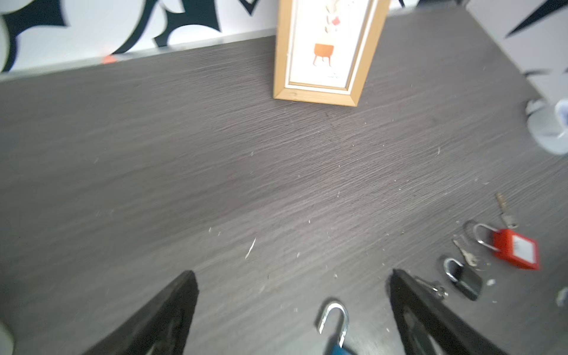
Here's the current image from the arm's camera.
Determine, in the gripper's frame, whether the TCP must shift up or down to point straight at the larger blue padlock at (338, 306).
In the end effector's frame, pointing straight at the larger blue padlock at (338, 306) requires the gripper to move down.
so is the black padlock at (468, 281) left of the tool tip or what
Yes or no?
no
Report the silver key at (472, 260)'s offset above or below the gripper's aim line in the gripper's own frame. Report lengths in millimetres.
The up/down offset of the silver key at (472, 260) from the tool axis, in the gripper's frame, is 149 mm down.
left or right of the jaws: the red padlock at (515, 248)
Right, that's it.
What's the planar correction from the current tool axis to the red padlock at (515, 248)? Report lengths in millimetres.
In the gripper frame, pointing the fingers straight at the red padlock at (515, 248) calls for a shift of 317 mm to the right and 130 mm down.
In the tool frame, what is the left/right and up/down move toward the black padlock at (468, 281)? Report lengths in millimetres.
Aligning the claw with the black padlock at (468, 281) in the tool frame takes 236 mm to the right and 154 mm down.
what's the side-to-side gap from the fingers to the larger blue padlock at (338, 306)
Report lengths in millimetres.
For the larger blue padlock at (338, 306): 59 mm to the right.
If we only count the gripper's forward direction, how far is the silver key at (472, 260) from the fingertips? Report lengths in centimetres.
Roughly 13 cm.
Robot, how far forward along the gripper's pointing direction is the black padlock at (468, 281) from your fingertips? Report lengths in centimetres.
That'd be 11 cm.
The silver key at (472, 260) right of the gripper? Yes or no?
yes
